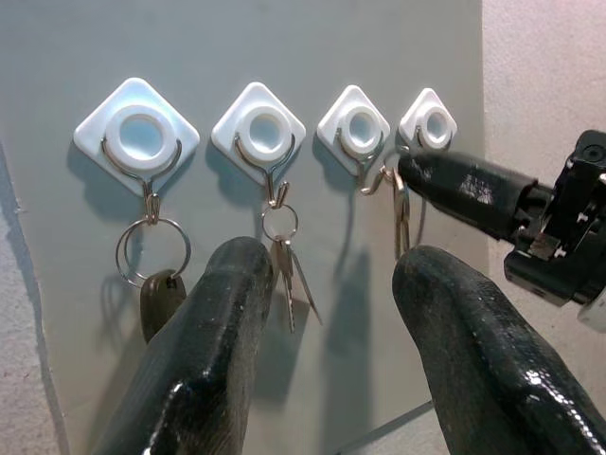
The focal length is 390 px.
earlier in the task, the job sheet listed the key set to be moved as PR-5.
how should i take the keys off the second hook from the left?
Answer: hold them by the ring or clip and gently lift it up and off the wire hook, rather than pulling straight down.
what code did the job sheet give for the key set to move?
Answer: it was PR-5
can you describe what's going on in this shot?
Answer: four white diamond-shaped hooks are lined up on a grey panel, with keys hanging from some of them. two shiny black gripper fingers reach in from the bottom, and another black, jointed robot finger comes in from the right near the hooks on that side.
In this image, which is closer: the surface at (333, 347) or the surface at (466, 217)?
Answer: The surface at (466, 217) is closer.
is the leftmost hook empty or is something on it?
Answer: it's in use, with a ring and a dark key hanging from it.
